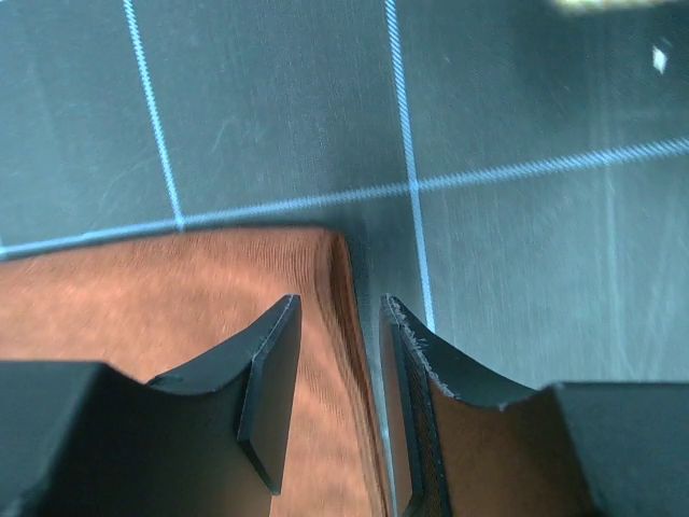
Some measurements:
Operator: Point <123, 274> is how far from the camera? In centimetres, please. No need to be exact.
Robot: Point <123, 274> sits about 19 centimeters away.
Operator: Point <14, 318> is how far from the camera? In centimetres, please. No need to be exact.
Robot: Point <14, 318> sits about 22 centimeters away.
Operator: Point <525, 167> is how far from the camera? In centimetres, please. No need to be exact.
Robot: Point <525, 167> sits about 15 centimeters away.
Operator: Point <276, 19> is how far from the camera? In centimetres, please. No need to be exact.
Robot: Point <276, 19> sits about 16 centimeters away.
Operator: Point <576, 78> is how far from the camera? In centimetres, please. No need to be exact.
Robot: Point <576, 78> sits about 14 centimeters away.
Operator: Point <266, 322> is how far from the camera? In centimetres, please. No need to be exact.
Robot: Point <266, 322> sits about 11 centimeters away.
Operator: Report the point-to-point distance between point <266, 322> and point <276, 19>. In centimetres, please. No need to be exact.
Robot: That's roughly 12 centimeters.
